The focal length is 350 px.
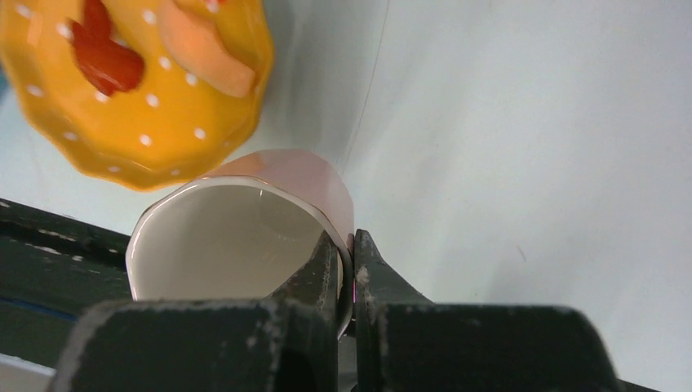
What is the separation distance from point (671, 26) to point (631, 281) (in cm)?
17.8

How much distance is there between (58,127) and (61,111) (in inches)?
0.53

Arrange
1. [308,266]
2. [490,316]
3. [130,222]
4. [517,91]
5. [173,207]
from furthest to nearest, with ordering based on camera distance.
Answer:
1. [130,222]
2. [517,91]
3. [173,207]
4. [308,266]
5. [490,316]

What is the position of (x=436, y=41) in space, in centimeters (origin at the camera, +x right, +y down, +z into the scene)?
(6.0, -10.7, 23.9)

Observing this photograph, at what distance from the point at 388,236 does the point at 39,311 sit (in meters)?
0.32

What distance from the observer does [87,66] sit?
0.731 ft

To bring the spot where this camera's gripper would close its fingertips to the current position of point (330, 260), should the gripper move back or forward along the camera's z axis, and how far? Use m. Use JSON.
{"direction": "back", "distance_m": 0.044}

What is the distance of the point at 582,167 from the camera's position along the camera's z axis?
24.9 centimetres

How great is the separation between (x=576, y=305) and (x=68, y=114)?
16.52 inches

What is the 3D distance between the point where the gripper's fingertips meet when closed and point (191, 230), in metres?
0.07

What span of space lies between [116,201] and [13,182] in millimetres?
91

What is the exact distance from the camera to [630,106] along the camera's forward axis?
0.777 feet

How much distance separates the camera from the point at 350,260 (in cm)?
10.7

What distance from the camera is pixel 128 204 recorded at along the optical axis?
0.29 metres

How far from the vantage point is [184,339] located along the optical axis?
3.2 cm

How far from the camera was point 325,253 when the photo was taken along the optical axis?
11.2cm

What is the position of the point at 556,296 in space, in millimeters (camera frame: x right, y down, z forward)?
(162, 78, 272)

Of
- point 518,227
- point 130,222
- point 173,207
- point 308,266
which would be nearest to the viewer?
point 308,266

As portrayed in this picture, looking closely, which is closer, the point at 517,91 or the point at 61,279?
the point at 517,91

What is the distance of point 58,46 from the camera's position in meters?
0.25

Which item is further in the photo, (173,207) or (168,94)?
(168,94)

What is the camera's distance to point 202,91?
251 millimetres

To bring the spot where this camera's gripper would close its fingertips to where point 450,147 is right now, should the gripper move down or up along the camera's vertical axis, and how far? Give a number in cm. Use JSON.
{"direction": "up", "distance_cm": 5.3}

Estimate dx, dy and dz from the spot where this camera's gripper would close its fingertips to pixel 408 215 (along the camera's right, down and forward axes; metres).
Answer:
(0.046, -0.004, 0.119)

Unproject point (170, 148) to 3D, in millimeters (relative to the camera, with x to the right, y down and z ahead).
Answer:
(-135, -37, 264)

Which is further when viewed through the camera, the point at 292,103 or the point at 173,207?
the point at 292,103

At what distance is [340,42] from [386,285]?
20.5cm
